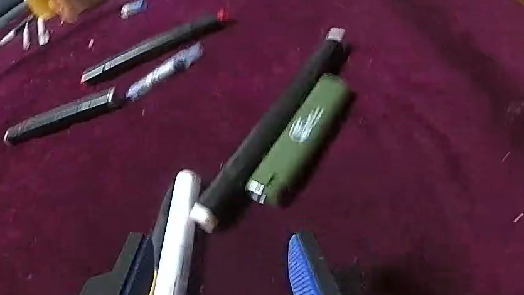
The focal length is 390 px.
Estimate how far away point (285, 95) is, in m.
0.210
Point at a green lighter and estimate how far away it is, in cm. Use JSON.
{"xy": [278, 173], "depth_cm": 18.1}
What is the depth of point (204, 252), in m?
0.182
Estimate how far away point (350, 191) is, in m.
0.169
